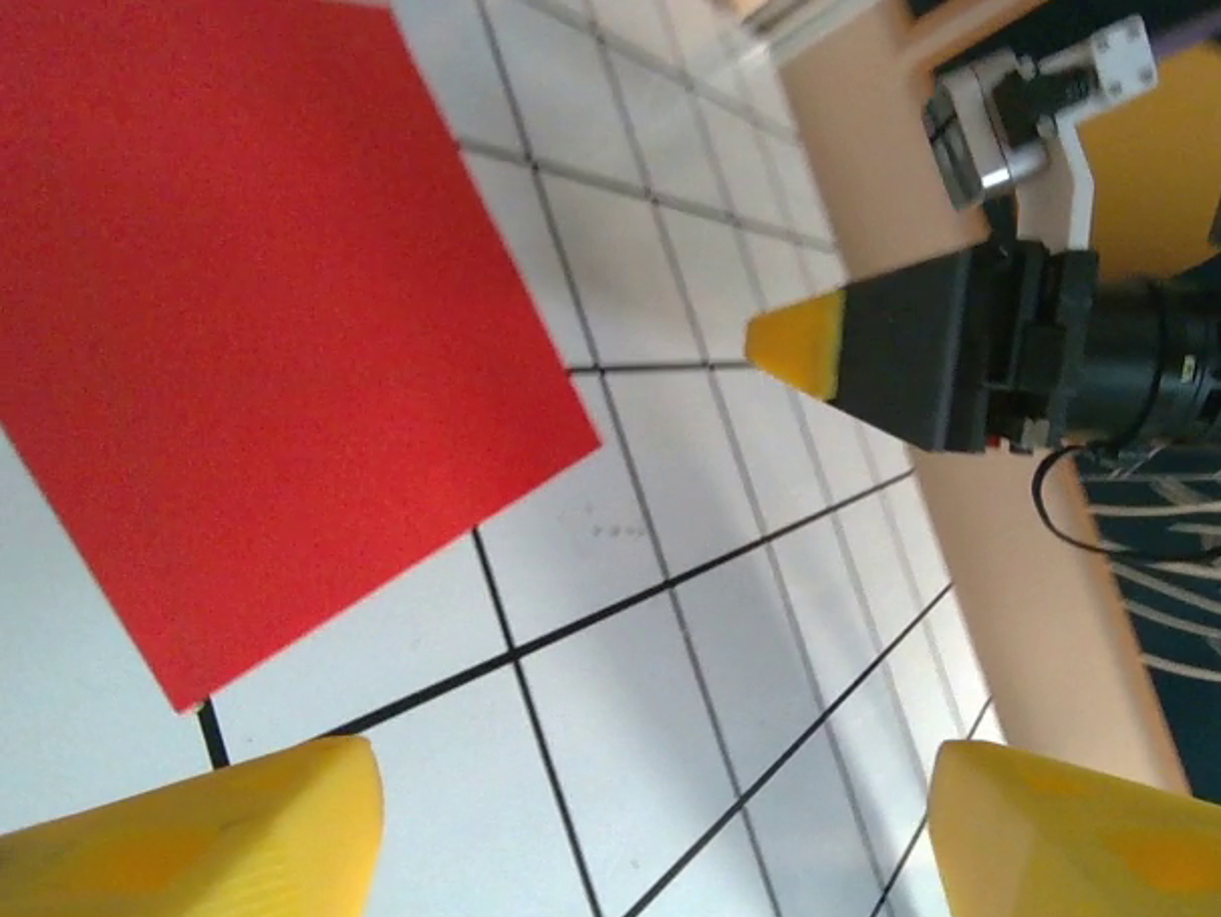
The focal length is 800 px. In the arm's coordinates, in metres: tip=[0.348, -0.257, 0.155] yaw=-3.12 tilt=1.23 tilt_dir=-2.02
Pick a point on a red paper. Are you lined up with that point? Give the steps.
Red paper: at (279, 367)
Going straight down, the gripper lands at: (136, 855)
Offset right in the image ≈ -0.003 m
Offset up in the image ≈ 0.129 m
Image right, in the arm's axes = (cos(yaw), sin(yaw)) = (cos(-3.12), sin(-3.12)) = (-1.000, -0.022)
Image up, in the arm's axes = (-sin(yaw), cos(yaw)) = (0.022, -1.000)
Move = offset right * image right + offset up * image up = -0.003 * (-1.000, -0.022) + 0.129 * (0.022, -1.000) = (0.006, -0.129) m
New position = tip + move = (0.348, -0.257) + (0.006, -0.129) = (0.354, -0.386) m
Distance to move = sqrt(0.006^2 + (-0.129)^2) = 0.129 m
Lined up (within 0.02 m)? 0.129 >= 0.02, so no
